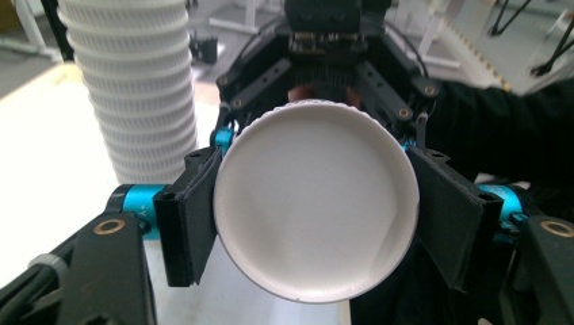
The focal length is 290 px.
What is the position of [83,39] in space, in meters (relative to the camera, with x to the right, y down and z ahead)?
(-0.126, -0.076, 0.181)

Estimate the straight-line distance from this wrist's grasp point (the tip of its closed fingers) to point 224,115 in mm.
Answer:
93

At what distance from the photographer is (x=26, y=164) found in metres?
0.390

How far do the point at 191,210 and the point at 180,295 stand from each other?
26.3 cm

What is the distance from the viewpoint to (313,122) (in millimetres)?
84

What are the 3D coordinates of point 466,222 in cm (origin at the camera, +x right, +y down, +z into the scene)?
(4.5, 1.5, 7.4)

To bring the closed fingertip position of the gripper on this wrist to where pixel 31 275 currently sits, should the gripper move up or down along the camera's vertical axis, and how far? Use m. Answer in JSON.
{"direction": "down", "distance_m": 0.017}

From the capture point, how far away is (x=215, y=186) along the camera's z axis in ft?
0.288

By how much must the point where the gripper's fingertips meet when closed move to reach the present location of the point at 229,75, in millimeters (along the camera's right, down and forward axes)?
(-47, -63, 75)

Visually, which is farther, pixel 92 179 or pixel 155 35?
pixel 92 179

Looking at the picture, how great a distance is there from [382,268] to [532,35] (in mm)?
4047

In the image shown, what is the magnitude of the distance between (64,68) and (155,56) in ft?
1.858

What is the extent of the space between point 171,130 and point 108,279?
0.198 metres

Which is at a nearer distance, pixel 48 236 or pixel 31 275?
pixel 31 275

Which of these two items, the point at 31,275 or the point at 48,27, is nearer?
the point at 31,275

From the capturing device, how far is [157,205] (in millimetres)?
72

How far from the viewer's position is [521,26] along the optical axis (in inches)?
126.36

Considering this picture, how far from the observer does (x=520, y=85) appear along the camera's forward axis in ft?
7.817

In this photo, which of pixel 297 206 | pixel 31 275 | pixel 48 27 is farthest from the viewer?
pixel 48 27

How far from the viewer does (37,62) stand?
68.00 inches

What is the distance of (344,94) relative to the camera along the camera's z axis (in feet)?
0.627

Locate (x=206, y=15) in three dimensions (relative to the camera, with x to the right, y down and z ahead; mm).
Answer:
(-752, -1366, 2719)

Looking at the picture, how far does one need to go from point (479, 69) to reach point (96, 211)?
3.120 metres

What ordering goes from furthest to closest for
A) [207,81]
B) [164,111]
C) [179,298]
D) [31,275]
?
[207,81] > [179,298] > [164,111] > [31,275]

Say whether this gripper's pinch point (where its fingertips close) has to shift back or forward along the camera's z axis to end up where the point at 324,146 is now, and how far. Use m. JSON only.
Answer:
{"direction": "back", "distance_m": 0.029}

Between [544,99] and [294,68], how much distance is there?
354 mm

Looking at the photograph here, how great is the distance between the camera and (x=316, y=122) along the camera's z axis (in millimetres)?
83
